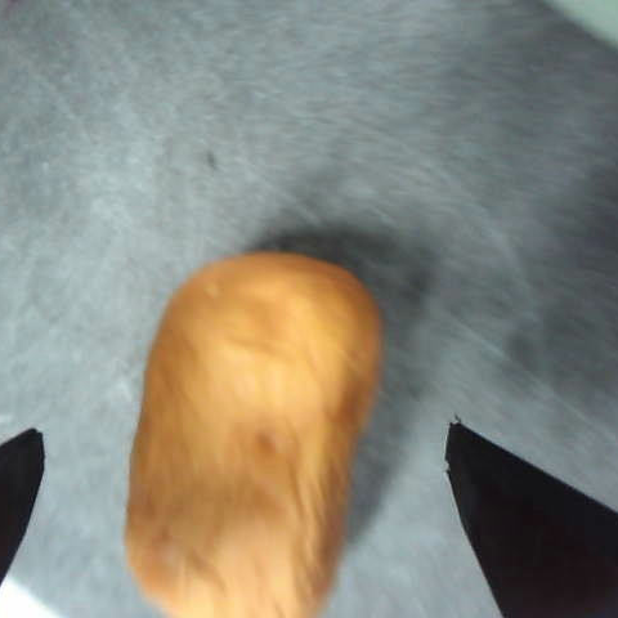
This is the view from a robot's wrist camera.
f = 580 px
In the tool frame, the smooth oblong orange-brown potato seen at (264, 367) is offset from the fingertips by 3 mm to the right, 24 mm up and 10 mm back.
